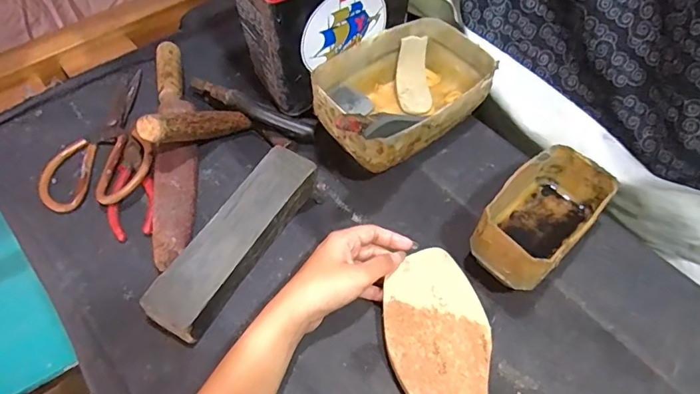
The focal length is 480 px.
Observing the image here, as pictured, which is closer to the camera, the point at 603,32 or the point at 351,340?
the point at 351,340

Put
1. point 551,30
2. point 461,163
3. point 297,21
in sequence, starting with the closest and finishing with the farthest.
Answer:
1. point 297,21
2. point 461,163
3. point 551,30

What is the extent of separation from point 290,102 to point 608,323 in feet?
1.266

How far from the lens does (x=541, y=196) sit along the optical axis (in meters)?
0.478

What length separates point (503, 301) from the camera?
452mm

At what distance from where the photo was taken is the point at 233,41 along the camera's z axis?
0.618 metres

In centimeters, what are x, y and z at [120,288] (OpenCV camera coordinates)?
(-20.5, 8.2, 42.8)

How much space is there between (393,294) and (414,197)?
0.134m

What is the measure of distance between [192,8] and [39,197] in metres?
0.327

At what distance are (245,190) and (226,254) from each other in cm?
7.1

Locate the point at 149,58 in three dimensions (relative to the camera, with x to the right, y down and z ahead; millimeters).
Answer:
(-247, -171, 589)

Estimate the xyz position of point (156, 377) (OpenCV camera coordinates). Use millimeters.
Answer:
(-157, 145, 387)

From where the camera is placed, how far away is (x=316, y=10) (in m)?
0.454

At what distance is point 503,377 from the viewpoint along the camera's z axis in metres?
0.422

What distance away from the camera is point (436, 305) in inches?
15.81

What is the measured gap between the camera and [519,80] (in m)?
0.664

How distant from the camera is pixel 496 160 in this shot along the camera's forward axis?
509 mm

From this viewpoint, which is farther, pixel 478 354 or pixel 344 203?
pixel 344 203

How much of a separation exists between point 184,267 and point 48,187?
0.195 m

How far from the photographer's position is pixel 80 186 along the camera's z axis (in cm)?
48.1

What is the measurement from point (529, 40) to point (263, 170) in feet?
1.366

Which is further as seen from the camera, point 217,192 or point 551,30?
point 551,30

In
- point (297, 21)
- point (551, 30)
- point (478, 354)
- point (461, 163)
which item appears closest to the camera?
point (478, 354)
